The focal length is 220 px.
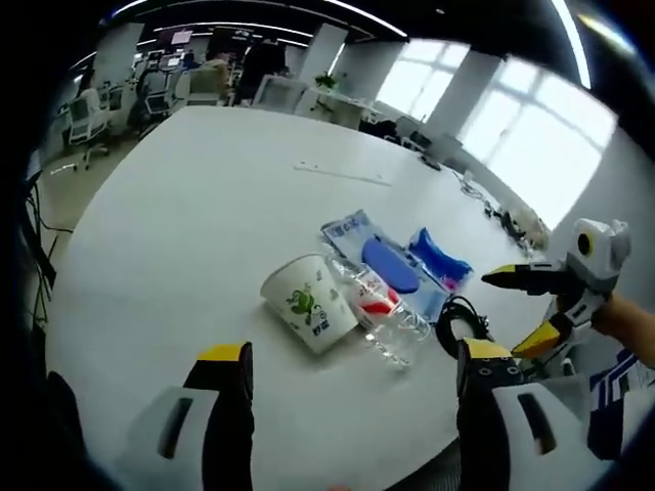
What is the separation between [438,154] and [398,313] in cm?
216.7

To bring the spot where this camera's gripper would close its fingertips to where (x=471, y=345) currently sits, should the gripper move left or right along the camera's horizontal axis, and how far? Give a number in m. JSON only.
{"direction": "right", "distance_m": 0.068}

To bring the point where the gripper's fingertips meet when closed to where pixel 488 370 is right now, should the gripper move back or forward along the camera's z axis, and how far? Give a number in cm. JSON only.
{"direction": "back", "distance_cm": 5.2}

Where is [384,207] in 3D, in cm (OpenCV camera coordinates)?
(8.1, -10.4, 48.9)

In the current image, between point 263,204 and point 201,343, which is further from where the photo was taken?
point 263,204

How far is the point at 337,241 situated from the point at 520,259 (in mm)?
908

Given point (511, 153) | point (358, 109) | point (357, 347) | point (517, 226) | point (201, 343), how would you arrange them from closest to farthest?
point (201, 343), point (357, 347), point (517, 226), point (511, 153), point (358, 109)

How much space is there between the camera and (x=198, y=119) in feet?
1.644

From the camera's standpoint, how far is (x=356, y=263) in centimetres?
30.4

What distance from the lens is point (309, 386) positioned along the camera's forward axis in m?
0.178

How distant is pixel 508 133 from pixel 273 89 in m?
2.533

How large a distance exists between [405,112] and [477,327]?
390.2 centimetres

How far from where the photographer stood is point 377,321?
0.696ft

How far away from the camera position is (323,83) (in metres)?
2.697

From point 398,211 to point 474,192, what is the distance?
3.310 feet

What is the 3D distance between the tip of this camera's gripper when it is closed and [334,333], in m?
0.057

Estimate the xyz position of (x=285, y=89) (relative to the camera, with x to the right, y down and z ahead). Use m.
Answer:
(-0.546, -1.386, 1.405)

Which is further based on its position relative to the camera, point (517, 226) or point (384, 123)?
point (384, 123)

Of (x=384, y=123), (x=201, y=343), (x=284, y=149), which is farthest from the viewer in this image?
(x=384, y=123)

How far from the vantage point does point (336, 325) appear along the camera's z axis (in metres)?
0.180

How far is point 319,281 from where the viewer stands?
195 mm

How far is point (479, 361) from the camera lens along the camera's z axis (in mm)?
80

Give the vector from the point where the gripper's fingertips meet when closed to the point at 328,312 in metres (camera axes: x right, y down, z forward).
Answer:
(-0.016, 0.002, 0.058)

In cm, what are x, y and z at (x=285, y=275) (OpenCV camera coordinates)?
(-5.7, 2.1, 18.7)

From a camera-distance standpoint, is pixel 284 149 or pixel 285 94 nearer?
pixel 284 149

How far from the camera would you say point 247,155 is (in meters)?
0.428

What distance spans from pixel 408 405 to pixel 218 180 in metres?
0.455
